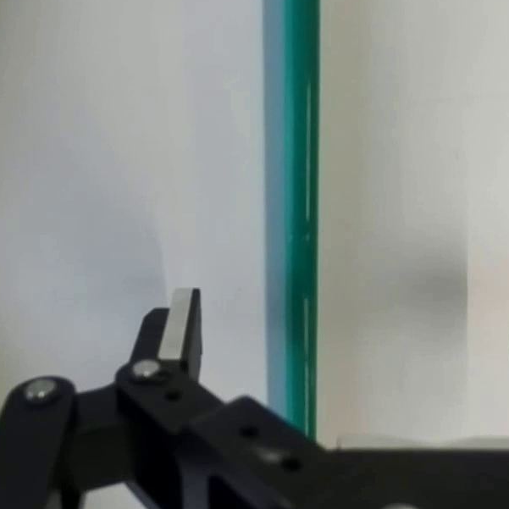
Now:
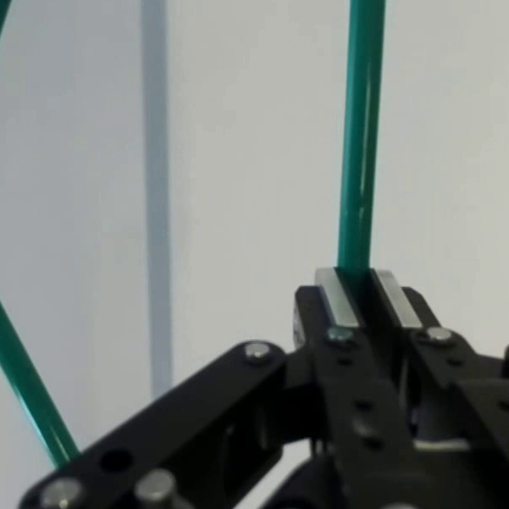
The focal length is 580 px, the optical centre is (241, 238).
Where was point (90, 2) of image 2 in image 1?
out of view
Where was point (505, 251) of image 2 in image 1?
[498, 394]
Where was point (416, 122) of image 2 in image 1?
[358, 231]
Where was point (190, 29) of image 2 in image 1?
out of view
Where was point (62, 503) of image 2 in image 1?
on the gripper
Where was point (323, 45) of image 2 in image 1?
[207, 129]
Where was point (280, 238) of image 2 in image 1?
hidden
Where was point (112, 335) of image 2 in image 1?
out of view
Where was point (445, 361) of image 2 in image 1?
on the gripper
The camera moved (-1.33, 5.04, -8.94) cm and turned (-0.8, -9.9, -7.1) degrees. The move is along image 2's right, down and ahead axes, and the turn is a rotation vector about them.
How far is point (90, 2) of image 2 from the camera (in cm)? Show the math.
Match in image 1: out of view, so can't triangulate
Depth ≈ 25.5 cm
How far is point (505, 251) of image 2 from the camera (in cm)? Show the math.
Match in image 1: (498, 394)
Lens distortion: small
With the camera's turn undone = (498, 394) rotated by (0.8, 9.9, 7.1) degrees = (604, 440)
Parallax in y = 440 - 251 = 189 px
Pixels from centre = 440 - 238 = 202 px
Depth = (focal length · move down - pixels from centre · move ahead) / parallax = (580 · 5.04 - 202 · (-8.94)) / 189 = (2923.2 - (-1805.88)) / 189 = 4729.08 / 189 = 25.0 cm
